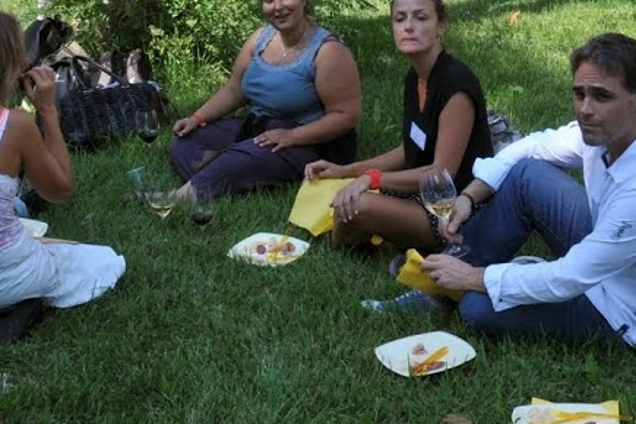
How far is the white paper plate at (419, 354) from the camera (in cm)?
429.3
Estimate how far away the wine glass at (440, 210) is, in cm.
436.3
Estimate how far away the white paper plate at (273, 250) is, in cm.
530.5
